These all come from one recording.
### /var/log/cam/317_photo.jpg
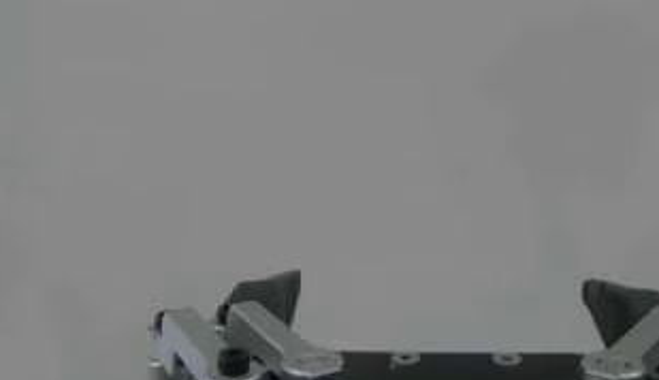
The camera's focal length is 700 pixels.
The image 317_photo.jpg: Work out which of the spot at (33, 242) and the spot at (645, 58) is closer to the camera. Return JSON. {"answer": "spot at (645, 58)"}
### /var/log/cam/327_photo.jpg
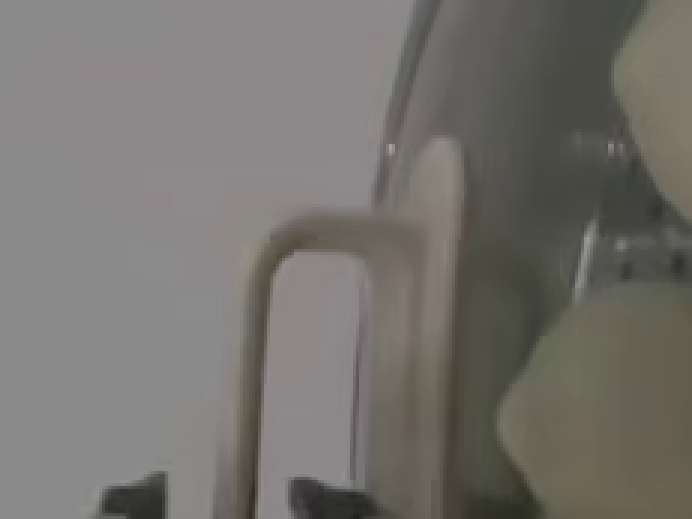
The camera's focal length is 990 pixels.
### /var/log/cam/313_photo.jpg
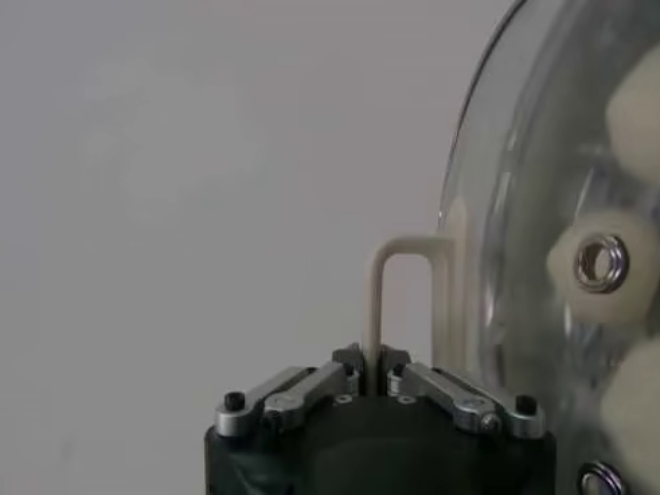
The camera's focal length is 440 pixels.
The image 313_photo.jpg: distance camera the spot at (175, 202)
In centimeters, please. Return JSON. {"answer_cm": 52.8}
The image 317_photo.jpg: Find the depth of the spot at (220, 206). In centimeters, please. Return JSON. {"answer_cm": 67.4}
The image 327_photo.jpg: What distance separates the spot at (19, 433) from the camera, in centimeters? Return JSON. {"answer_cm": 45.4}
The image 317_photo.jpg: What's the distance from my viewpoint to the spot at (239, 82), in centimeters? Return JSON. {"answer_cm": 65.4}
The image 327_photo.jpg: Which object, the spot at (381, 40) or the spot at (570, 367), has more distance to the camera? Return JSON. {"answer": "spot at (381, 40)"}
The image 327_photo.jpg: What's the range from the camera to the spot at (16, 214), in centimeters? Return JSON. {"answer_cm": 46.5}
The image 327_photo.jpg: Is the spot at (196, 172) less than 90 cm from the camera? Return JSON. {"answer": true}
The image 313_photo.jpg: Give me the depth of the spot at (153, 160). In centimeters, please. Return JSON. {"answer_cm": 53.6}
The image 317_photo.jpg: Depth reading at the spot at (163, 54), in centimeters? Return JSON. {"answer_cm": 66.0}
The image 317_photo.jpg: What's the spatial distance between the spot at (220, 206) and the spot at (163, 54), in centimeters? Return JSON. {"answer_cm": 15.0}
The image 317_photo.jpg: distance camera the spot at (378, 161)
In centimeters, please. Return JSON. {"answer_cm": 64.9}
